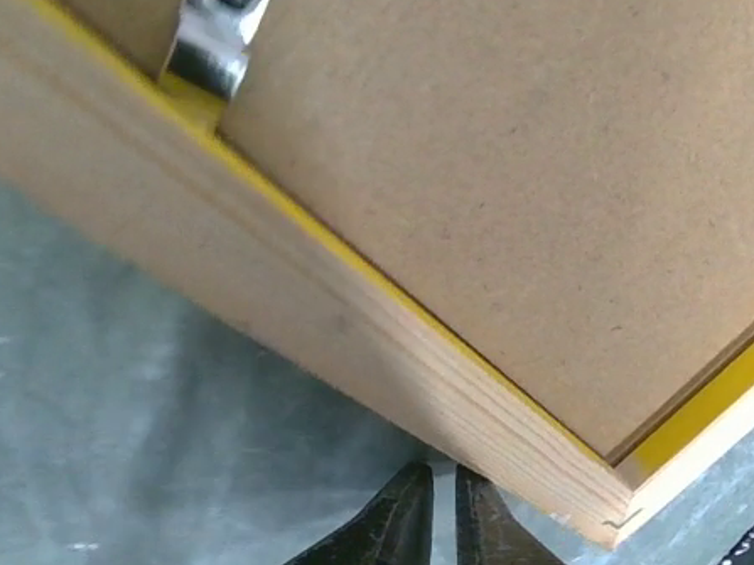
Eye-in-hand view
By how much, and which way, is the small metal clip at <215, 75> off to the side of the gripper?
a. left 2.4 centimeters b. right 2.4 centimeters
a
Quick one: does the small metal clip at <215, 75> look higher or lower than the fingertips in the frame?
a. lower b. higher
b
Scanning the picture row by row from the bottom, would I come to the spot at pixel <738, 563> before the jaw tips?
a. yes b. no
a
